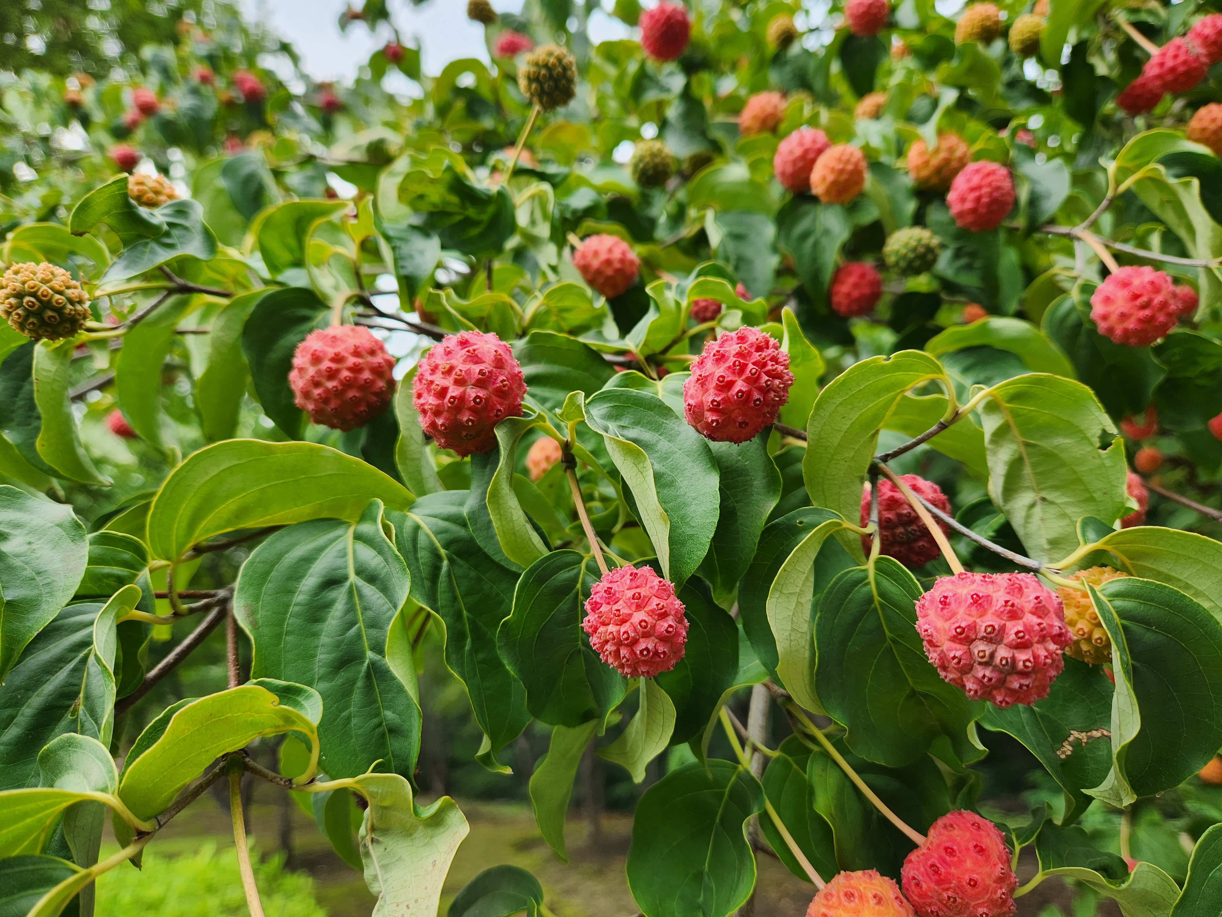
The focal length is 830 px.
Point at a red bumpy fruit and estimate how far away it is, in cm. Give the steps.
Position in the image: (994, 636)
Opposite edges: (920, 597), (1062, 668)
Size in pixels = √((1062 − 920)² + (668 − 597)²) = 159 px
Real size ≈ 2.4 cm
Distance = focal length × real size / size in pixels = 830 × 2.4 / 159 = 12.5 cm
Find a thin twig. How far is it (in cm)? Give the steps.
Position in the image: (173, 659)
Opposite edges: (115, 716), (228, 605)
Size in pixels = √((228 − 115)² + (716 − 605)²) = 158 px
Real size ≈ 3.1 cm
Distance = focal length × real size / size in pixels = 830 × 3.1 / 158 = 16.3 cm
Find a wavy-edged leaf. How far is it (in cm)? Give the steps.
Position in the image: (261, 491)
Opposite edges: (151, 508), (393, 478)
Size in pixels = √((393 − 151)² + (508 − 478)²) = 244 px
Real size ≈ 4.7 cm
Distance = focal length × real size / size in pixels = 830 × 4.7 / 244 = 16.0 cm
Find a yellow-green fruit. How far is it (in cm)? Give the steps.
Position in the image: (1088, 618)
Opposite edges: (1088, 570), (1088, 662)
Size in pixels = 662 − 570 = 92 px
Real size ≈ 1.7 cm
Distance = focal length × real size / size in pixels = 830 × 1.7 / 92 = 15.3 cm
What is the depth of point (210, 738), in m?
0.129
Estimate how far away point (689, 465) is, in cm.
14.7
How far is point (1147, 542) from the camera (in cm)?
14.5
